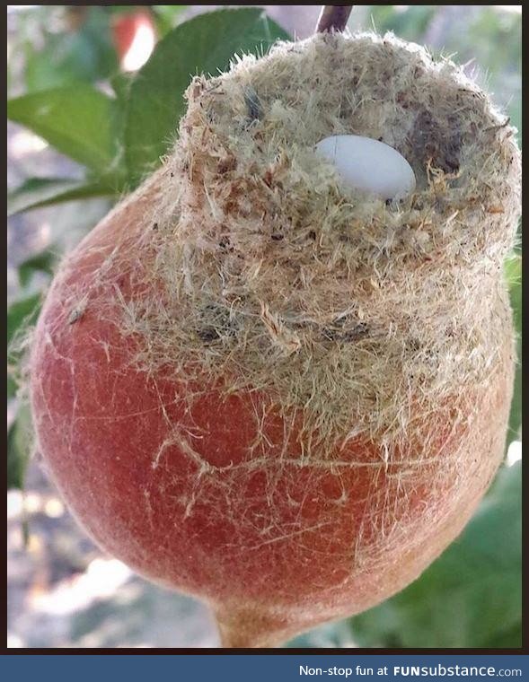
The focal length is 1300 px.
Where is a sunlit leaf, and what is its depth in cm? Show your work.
Location: (179, 71)
Edge pixels: (125, 144), (247, 8)
Apparent size = √((247 − 125)² + (144 − 8)²) = 183 px
Actual size ≈ 2.6 cm
Distance from the camera = focal length × actual size / apparent size = 1300 × 2.6 / 183 = 18.5 cm
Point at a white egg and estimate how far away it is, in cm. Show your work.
Location: (368, 165)
Edge pixels: (319, 142), (414, 187)
Apparent size = √((414 − 319)² + (187 − 142)²) = 105 px
Actual size ≈ 1.3 cm
Distance from the camera = focal length × actual size / apparent size = 1300 × 1.3 / 105 = 16.1 cm
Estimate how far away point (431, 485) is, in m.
0.160
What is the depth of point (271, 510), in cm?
15.6
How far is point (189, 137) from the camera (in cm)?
14.9
